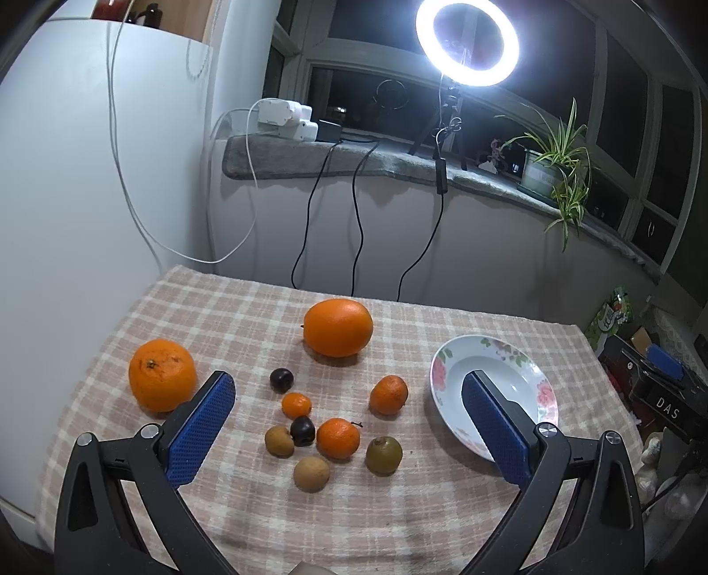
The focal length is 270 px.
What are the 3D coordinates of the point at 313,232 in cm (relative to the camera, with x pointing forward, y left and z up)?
(53.7, 7.1, 12.4)

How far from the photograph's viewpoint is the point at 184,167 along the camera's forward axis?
377 millimetres

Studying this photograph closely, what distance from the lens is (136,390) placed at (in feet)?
0.581

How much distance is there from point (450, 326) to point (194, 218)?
1.654 feet

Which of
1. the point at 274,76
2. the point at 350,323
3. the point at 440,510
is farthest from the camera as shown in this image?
the point at 274,76

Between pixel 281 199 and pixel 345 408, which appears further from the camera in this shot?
pixel 281 199

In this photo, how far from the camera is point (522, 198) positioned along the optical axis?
0.465 meters

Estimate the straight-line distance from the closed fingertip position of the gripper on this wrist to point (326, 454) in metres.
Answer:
0.134

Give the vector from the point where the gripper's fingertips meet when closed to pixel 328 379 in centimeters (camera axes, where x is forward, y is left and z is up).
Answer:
(15.0, 2.1, -5.6)

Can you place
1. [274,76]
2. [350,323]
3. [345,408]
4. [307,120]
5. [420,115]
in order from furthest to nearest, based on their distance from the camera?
[420,115], [274,76], [307,120], [350,323], [345,408]

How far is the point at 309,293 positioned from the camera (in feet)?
1.288

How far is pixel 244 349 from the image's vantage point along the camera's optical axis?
0.291 meters

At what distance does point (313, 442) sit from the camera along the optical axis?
0.219 m

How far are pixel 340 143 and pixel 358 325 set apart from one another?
375 millimetres

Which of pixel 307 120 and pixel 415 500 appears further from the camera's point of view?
pixel 307 120

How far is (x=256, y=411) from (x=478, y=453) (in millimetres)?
210

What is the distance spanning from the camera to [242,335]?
0.305 meters

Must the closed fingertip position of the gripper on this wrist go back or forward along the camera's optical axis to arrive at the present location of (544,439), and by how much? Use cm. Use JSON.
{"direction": "back", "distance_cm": 7.5}

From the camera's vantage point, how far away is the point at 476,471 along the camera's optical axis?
203mm

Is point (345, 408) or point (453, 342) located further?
point (453, 342)

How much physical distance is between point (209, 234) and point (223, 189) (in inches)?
4.45

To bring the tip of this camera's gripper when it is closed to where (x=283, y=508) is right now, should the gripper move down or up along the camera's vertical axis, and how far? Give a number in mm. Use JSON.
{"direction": "down", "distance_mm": 135}

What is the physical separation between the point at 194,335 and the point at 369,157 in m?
0.398

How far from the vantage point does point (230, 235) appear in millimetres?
538

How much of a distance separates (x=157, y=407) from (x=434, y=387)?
0.265 meters

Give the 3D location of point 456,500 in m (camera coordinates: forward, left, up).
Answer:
(0.179, -0.098, -0.186)

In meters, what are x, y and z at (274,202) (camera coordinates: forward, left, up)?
(0.499, 0.146, 0.180)
